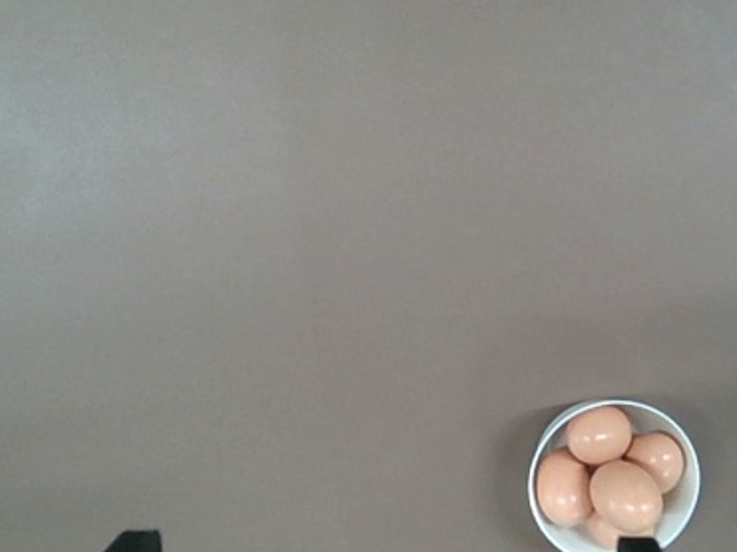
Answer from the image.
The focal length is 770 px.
> Would a finger opening of 10 centimeters be wide enough for the brown egg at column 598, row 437?
Yep.
> To get to the brown egg, does the bowl at column 572, row 543 need to travel up or down in the frame?
up
